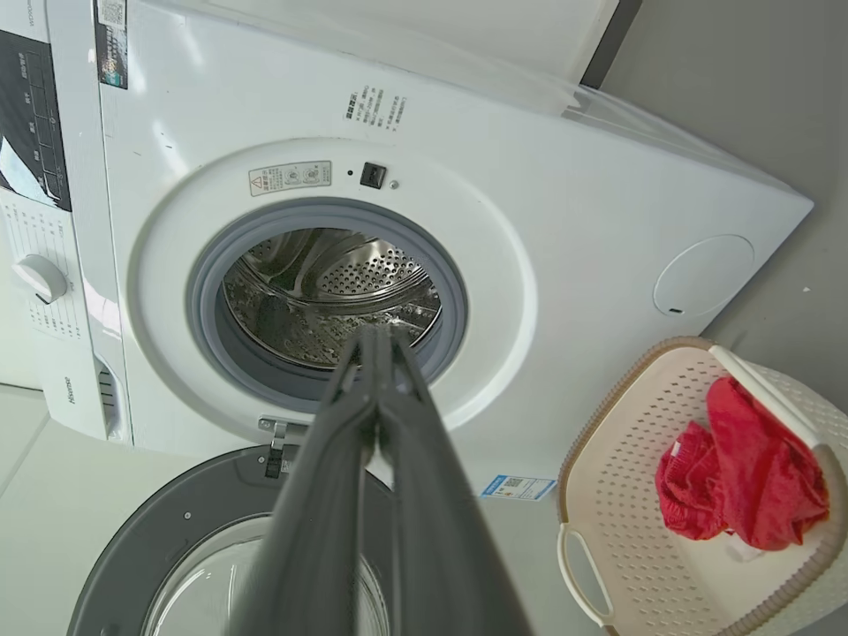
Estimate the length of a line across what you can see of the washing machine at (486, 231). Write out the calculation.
Real size ≈ 85.8 cm
Edges: (28, 321), (770, 176)
Apparent size = √((770 − 28)² + (321 − 176)²) = 756 px
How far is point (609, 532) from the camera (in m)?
0.55
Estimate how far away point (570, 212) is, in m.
0.44
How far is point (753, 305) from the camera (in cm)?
51.9
